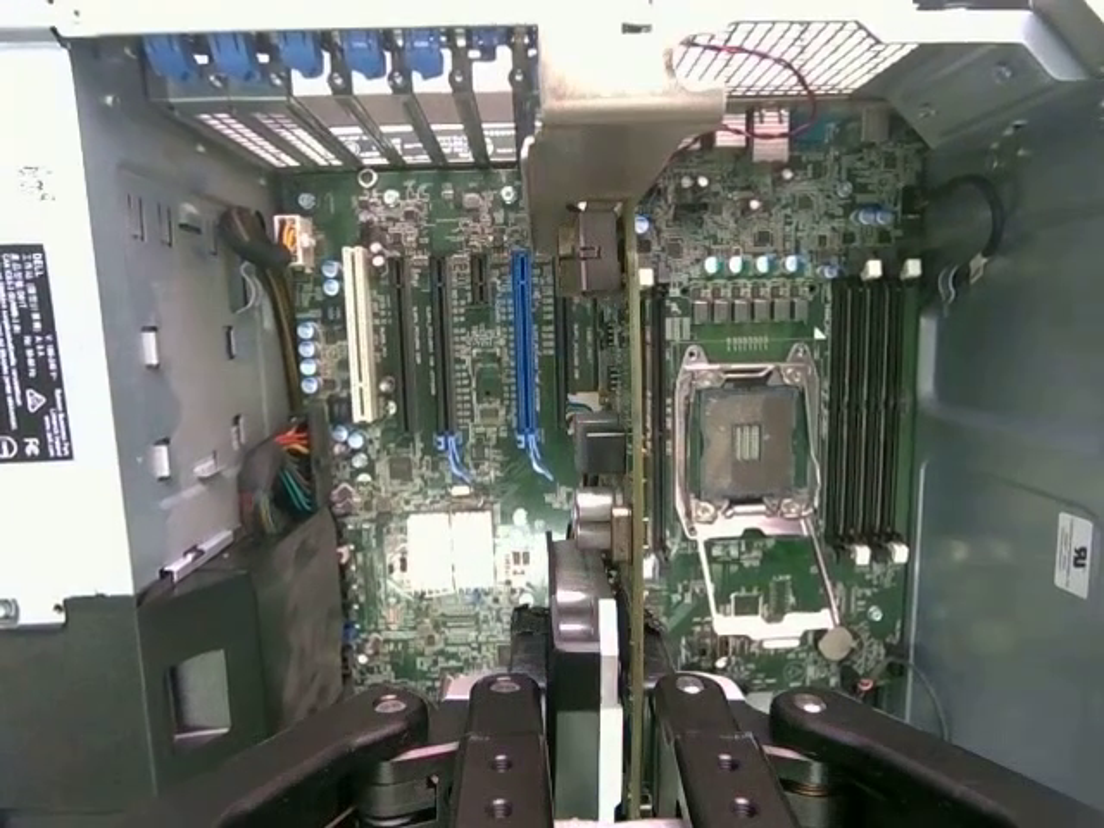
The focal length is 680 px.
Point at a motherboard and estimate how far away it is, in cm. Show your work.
Position in the image: (451, 363)
Edges: (333, 448), (910, 396)
Apparent size = sqrt((910 - 333)^2 + (448 - 396)^2) = 579 px
Physical size ≈ 30.1 cm
Depth = focal length * physical size / apparent size = 680 * 30.1 / 579 = 35.4 cm
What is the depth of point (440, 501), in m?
0.356
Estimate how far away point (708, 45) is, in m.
0.228
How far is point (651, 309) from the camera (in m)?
0.345
